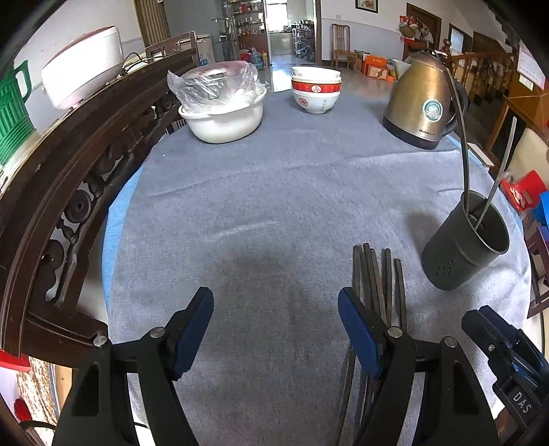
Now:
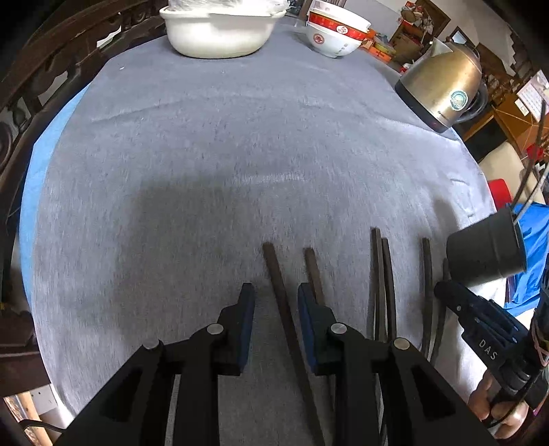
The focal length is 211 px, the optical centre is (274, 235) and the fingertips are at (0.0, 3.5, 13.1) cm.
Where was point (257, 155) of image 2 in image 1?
[249, 212]
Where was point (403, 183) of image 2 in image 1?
[369, 208]
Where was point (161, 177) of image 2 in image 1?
[195, 230]
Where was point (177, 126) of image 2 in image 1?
[203, 199]
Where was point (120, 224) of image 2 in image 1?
[172, 256]
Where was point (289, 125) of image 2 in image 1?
[272, 188]
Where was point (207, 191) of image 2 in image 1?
[218, 237]
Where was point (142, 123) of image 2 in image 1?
[182, 198]
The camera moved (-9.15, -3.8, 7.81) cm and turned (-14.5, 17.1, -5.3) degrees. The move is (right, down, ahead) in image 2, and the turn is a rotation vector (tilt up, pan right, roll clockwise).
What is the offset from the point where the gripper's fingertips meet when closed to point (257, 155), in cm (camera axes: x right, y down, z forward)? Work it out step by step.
In image 1: (249, 212)
Lens distortion: small
Without the rotation = (249, 212) rotated by (14.5, -17.1, 5.3) degrees = (182, 144)
Shift in x = 182 - 257 = -75 px
Pixels from centre = 182 - 274 = -92 px
Depth = (focal length * move right - pixels from centre * move ahead) / shift = (211 * (-9.15) - (-92) * 7.81) / (-75) = (-1930.65 - (-718.52)) / (-75) = -1212.13 / (-75) = 16.2 cm
Right of the camera ~ -1.3 cm
Down from the camera ~ -6.5 cm
From the fingertips = (right, down, depth) - fingertips = (-1.3, -6.5, 16.2) - (0.0, 3.5, 13.1) = (-1.3, -10.0, 3.1) cm
Is that point where the fingertips would close? no
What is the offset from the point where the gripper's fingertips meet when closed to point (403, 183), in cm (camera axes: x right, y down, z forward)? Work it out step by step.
In image 1: (369, 208)
Lens distortion: too large to triangulate
Depth by eye ~ 20.2 cm
Right of the camera ~ 14.7 cm
Down from the camera ~ -6.0 cm
From the fingertips = (right, down, depth) - fingertips = (14.7, -6.0, 20.2) - (0.0, 3.5, 13.1) = (14.7, -9.5, 7.1) cm
Is that point where the fingertips would close? no
